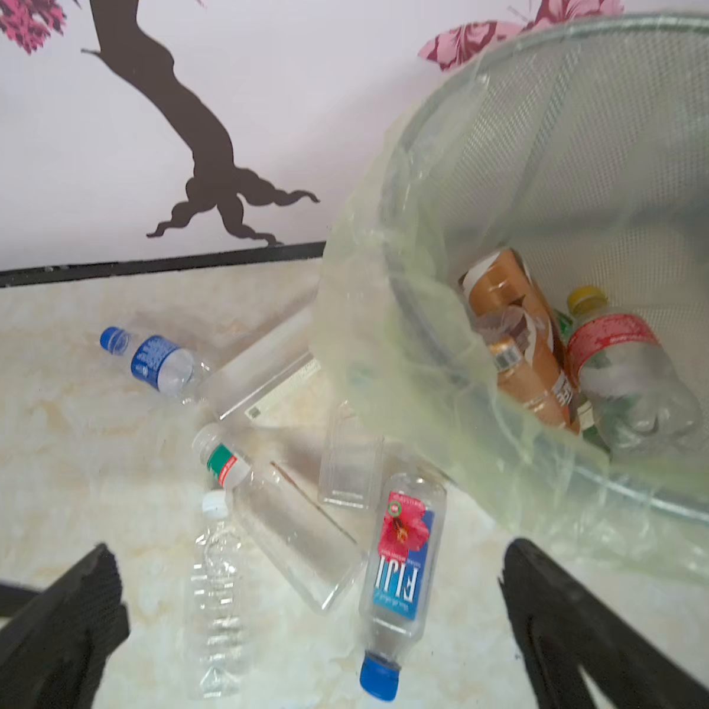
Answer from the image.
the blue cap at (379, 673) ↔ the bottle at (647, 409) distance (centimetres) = 28.2
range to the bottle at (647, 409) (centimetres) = 29.0
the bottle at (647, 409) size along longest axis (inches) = 5.9
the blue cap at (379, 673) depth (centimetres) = 32.2
